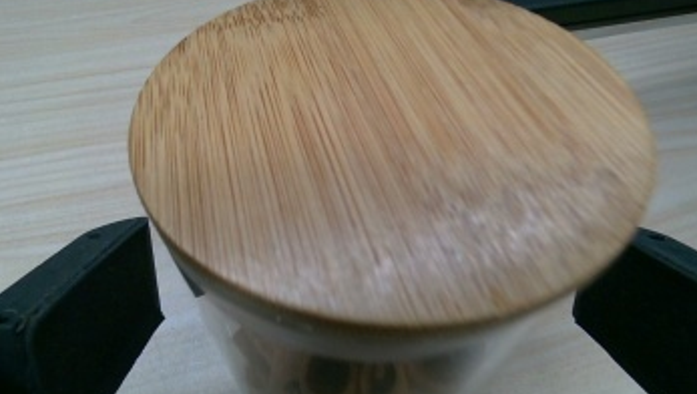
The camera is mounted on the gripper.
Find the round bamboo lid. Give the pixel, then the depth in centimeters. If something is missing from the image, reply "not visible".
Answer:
(384, 139), 6cm
